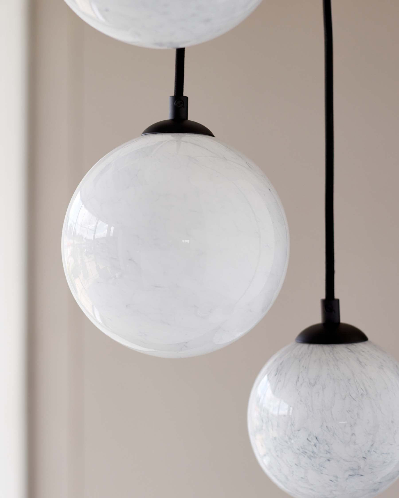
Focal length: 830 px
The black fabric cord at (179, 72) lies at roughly 66.0 centimetres from the camera.
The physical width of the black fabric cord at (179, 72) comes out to 0.7 centimetres.
